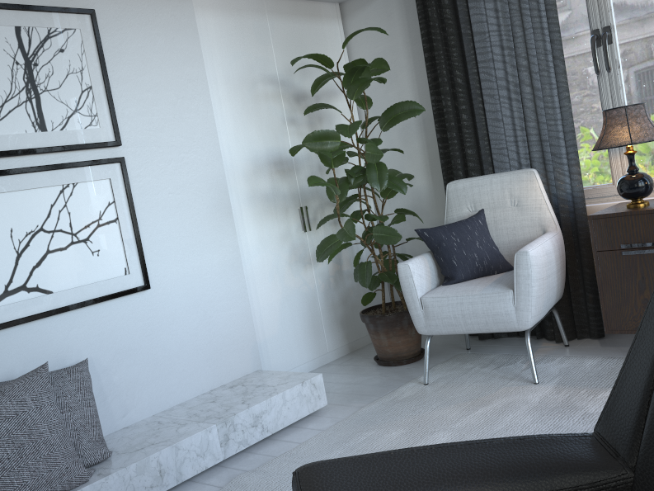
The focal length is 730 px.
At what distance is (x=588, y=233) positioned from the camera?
3283mm

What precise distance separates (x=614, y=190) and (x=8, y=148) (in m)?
2.51

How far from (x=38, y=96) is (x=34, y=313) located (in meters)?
0.77

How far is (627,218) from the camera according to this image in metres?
2.79

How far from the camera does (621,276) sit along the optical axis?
2.85 metres

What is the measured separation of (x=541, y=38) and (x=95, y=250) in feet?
6.95

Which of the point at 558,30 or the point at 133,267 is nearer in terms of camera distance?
the point at 133,267

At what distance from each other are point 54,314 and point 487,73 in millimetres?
2211

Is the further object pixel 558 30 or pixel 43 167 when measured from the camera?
pixel 558 30

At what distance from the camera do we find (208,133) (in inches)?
125

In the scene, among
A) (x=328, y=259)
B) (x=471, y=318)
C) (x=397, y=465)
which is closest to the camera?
(x=397, y=465)

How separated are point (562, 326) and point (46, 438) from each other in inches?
87.2

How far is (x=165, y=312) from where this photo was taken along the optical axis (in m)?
2.93

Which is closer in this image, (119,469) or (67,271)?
(119,469)

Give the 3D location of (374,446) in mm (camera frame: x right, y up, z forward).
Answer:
(161, -690, 2511)

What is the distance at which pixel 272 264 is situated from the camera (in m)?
3.54

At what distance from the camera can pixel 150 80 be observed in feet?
9.71

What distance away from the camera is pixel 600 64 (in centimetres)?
323

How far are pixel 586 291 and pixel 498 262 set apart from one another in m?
0.48

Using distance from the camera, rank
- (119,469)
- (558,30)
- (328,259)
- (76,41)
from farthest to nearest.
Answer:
(328,259), (558,30), (76,41), (119,469)

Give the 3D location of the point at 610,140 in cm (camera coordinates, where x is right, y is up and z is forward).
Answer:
(109, 40, 281)

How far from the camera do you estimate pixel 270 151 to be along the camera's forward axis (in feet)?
11.8

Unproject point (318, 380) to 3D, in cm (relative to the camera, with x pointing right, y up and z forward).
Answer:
(-3, -56, 300)
